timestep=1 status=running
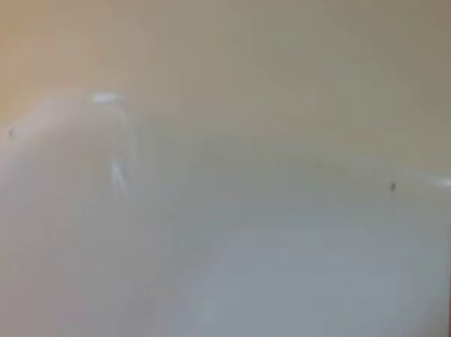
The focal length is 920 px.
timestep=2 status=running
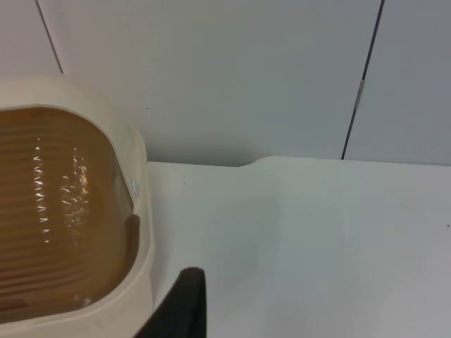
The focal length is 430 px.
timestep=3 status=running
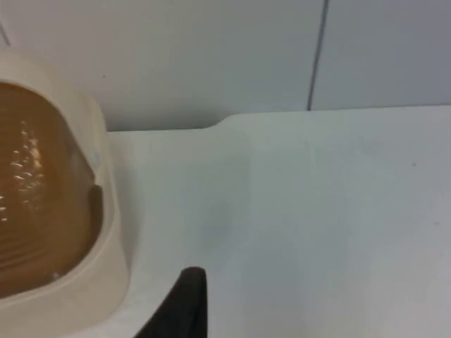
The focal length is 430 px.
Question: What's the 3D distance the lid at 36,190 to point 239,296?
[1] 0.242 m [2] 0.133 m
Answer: [1] 0.242 m

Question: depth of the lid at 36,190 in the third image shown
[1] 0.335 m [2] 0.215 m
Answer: [1] 0.335 m

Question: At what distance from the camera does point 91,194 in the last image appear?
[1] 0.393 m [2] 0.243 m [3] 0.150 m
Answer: [1] 0.393 m

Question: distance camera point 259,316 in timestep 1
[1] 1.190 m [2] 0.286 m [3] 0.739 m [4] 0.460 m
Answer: [2] 0.286 m

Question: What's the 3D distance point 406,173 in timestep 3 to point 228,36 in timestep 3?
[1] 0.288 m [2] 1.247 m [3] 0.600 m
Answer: [1] 0.288 m

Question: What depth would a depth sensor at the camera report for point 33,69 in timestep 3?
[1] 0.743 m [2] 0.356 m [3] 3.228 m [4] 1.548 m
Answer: [2] 0.356 m

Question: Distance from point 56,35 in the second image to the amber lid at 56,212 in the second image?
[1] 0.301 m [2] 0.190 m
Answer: [1] 0.301 m

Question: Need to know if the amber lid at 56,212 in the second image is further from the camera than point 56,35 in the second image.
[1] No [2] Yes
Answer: [1] No

